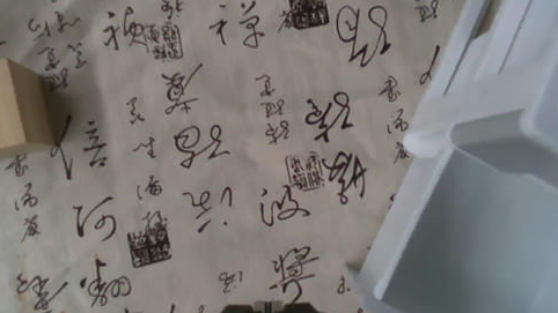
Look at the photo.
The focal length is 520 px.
please estimate depth for pixel column 256, row 218
Use inches. A rough figure will do. Don't use digits. -> seventeen inches
What's the camera depth reading for pixel column 543, row 13? Use inches. A rough figure will do. Don't use digits. -> twelve inches
depth from camera for the drawer at column 483, row 252
Use inches. A rough figure will do. Don't use digits. -> sixteen inches
